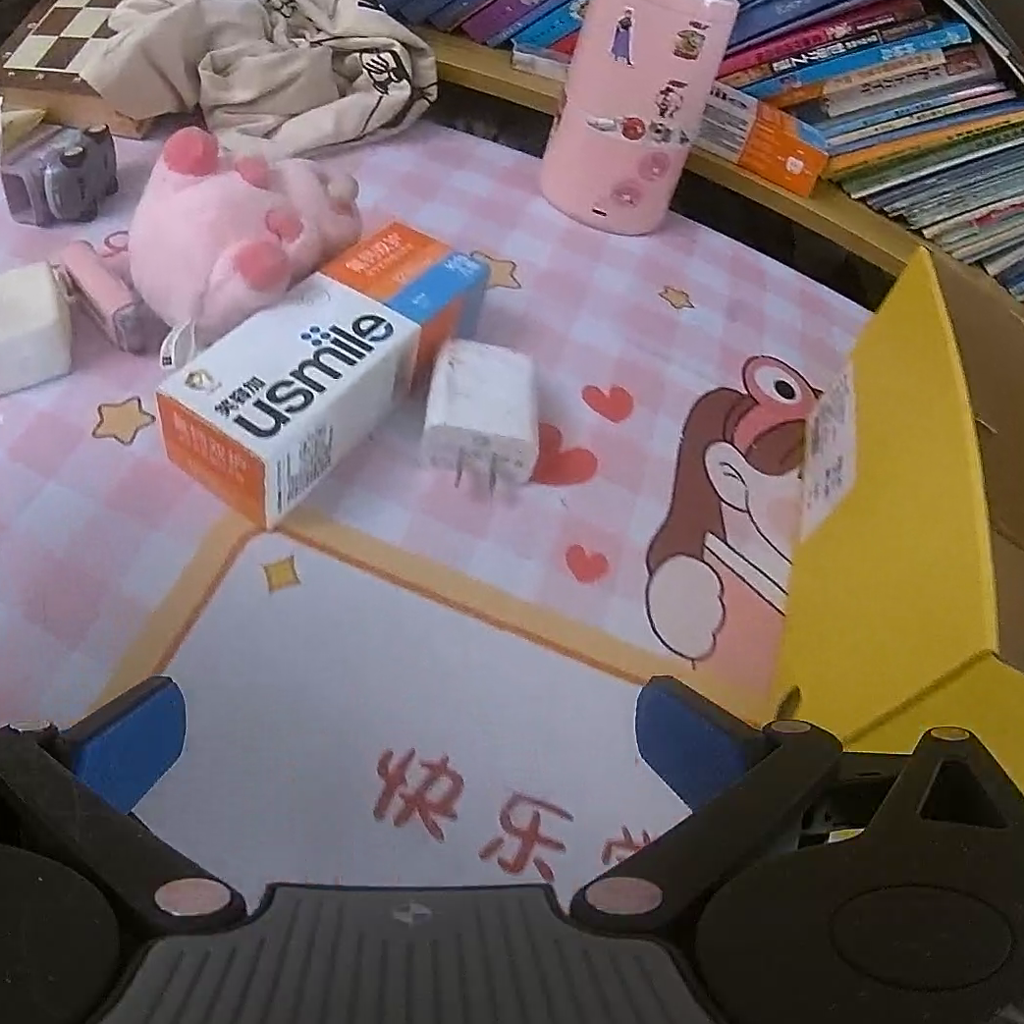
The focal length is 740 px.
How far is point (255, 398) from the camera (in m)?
0.246
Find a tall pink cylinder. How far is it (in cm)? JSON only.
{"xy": [643, 96], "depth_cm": 34.4}
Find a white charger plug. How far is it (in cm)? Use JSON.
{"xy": [481, 418], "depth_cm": 27.2}
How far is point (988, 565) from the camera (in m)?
0.142
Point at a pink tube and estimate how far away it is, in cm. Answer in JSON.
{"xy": [103, 296], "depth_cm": 29.4}
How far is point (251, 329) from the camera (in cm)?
26.6
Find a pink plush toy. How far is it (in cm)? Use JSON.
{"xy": [231, 239], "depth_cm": 26.5}
